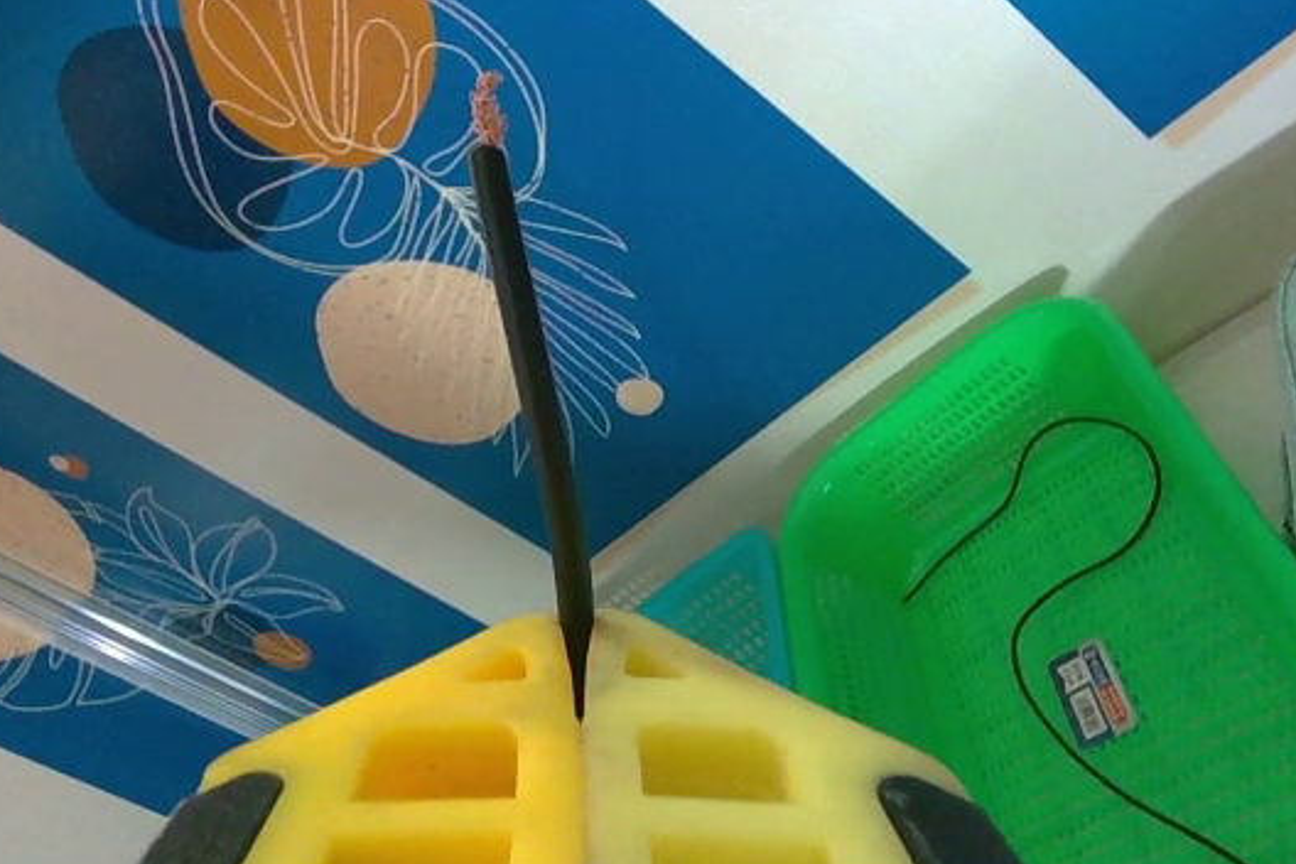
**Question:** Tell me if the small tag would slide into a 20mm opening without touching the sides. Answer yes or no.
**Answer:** No

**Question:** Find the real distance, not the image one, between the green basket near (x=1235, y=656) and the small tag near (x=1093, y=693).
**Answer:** About 76mm

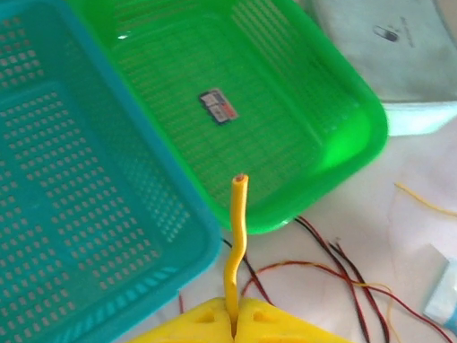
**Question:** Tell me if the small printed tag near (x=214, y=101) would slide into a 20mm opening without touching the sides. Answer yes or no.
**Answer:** No

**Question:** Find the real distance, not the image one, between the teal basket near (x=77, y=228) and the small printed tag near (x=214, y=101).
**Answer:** About 243mm

